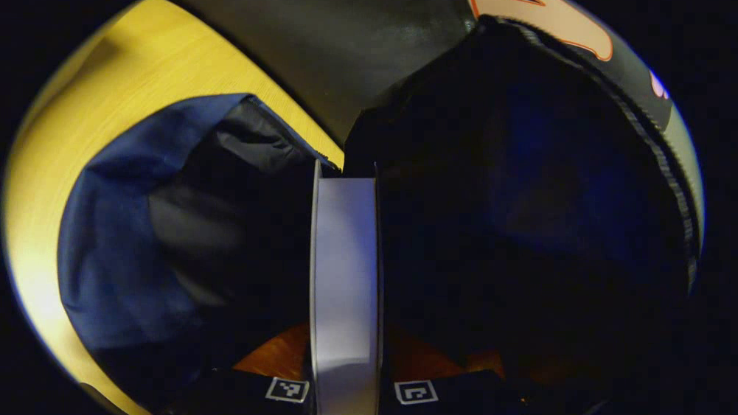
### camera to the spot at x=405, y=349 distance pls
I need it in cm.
Roughly 9 centimeters.

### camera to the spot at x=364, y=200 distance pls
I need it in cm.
Roughly 11 centimeters.

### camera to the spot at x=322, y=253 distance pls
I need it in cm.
Roughly 10 centimeters.

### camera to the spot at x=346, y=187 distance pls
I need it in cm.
Roughly 12 centimeters.

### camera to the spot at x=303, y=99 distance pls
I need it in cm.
Roughly 37 centimeters.

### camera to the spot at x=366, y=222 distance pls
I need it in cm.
Roughly 11 centimeters.

